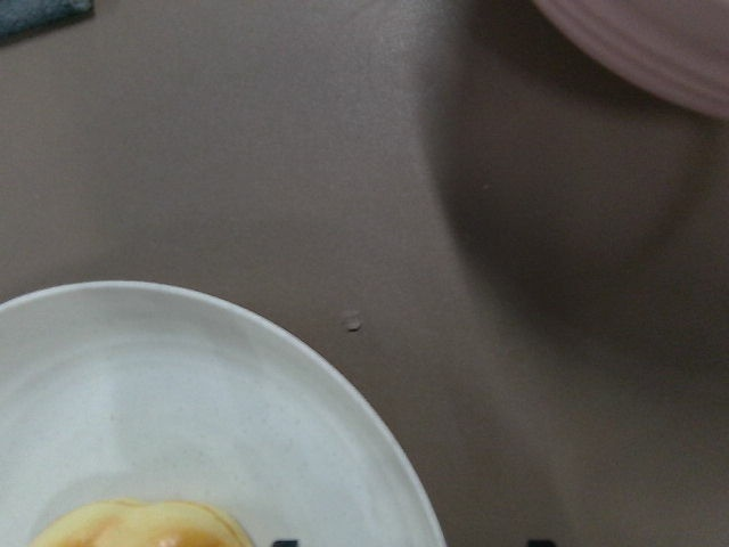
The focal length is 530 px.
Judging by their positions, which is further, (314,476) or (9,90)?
(9,90)

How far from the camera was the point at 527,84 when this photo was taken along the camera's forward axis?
0.17m

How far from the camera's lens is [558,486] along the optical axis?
15.9cm

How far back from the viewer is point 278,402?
16.5 cm

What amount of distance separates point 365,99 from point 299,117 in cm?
2.3

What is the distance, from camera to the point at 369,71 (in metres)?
0.17

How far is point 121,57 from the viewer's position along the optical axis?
0.608 ft

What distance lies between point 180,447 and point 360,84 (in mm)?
132

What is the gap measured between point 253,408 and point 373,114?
10.2 cm

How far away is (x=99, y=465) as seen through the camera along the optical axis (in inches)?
6.85

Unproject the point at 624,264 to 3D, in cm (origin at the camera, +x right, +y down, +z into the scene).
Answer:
(7.9, -0.2, 16.0)

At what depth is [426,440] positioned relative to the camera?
0.17m

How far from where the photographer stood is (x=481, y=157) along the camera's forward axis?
0.549ft

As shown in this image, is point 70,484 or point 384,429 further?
point 70,484

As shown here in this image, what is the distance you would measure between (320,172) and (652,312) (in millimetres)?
112

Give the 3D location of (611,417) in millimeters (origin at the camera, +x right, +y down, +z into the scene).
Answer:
(74, 44, 158)

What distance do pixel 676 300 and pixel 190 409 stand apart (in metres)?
0.15

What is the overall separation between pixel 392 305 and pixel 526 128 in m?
0.07

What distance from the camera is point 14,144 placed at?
0.19 metres

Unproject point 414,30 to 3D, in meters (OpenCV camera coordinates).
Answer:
(0.016, -0.079, 0.172)

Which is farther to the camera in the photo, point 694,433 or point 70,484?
point 70,484
